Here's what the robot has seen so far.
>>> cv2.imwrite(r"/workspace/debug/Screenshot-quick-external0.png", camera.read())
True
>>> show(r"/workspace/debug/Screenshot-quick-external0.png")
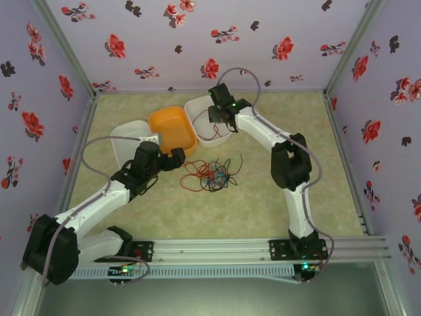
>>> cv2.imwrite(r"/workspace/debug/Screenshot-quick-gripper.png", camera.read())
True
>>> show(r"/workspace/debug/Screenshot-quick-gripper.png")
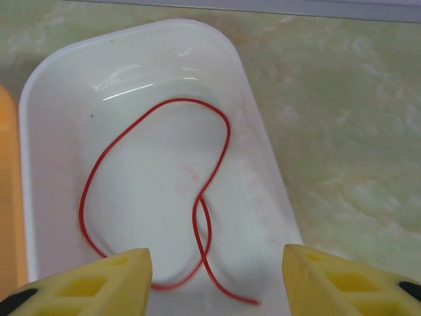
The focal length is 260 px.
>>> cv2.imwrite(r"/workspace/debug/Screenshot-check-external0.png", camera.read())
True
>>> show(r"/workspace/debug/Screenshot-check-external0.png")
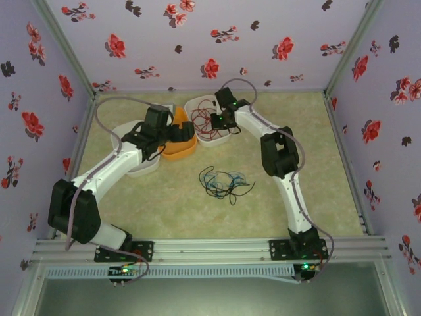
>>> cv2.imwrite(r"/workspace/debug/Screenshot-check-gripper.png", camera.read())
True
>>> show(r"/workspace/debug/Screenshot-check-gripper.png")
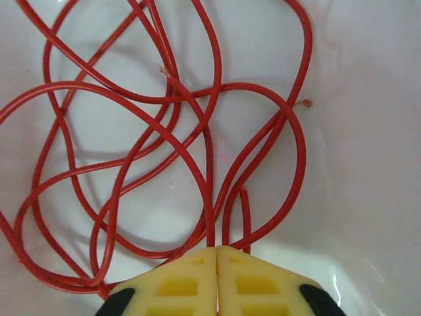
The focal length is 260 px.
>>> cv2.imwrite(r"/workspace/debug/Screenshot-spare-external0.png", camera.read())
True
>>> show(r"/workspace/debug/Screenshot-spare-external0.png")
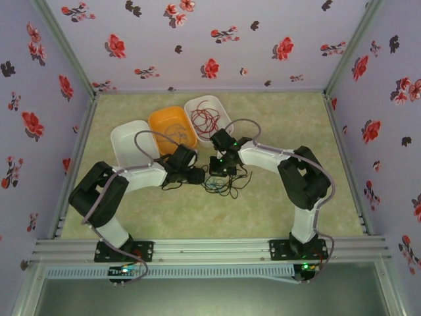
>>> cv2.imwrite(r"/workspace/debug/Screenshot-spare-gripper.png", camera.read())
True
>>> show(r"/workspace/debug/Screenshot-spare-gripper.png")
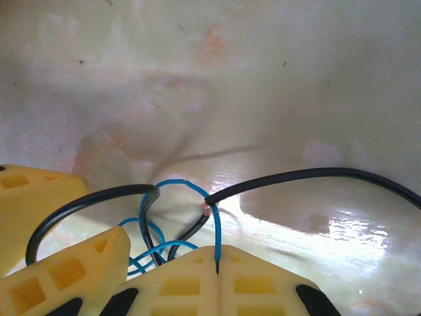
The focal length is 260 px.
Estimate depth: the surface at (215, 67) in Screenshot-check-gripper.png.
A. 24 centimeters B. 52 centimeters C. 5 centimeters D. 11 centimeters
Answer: D. 11 centimeters
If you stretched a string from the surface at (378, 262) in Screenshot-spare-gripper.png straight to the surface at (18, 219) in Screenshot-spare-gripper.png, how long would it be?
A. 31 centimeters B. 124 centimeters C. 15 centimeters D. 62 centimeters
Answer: C. 15 centimeters
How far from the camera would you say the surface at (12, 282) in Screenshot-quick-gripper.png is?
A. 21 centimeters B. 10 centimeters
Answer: A. 21 centimeters
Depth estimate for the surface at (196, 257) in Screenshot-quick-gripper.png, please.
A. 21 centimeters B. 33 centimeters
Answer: A. 21 centimeters
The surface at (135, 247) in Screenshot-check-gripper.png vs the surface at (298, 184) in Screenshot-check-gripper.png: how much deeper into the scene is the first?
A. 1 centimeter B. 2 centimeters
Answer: B. 2 centimeters
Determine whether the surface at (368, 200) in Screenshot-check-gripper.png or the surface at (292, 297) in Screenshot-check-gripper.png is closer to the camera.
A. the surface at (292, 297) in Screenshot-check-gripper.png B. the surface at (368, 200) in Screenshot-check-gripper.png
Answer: A. the surface at (292, 297) in Screenshot-check-gripper.png
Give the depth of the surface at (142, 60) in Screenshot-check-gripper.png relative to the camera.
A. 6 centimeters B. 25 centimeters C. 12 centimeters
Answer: C. 12 centimeters
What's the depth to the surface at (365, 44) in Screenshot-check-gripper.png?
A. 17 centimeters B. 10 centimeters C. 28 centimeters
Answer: B. 10 centimeters
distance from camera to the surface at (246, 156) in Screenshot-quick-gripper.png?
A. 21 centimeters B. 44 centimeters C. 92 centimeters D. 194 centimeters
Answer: A. 21 centimeters
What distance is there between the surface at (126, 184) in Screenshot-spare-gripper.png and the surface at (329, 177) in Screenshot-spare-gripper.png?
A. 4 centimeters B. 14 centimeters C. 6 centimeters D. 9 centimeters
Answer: D. 9 centimeters
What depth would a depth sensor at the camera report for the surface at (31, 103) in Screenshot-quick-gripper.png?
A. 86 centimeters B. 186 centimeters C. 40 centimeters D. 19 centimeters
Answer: D. 19 centimeters
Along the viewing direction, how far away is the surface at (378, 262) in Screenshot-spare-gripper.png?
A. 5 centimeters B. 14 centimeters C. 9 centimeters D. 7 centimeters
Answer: C. 9 centimeters
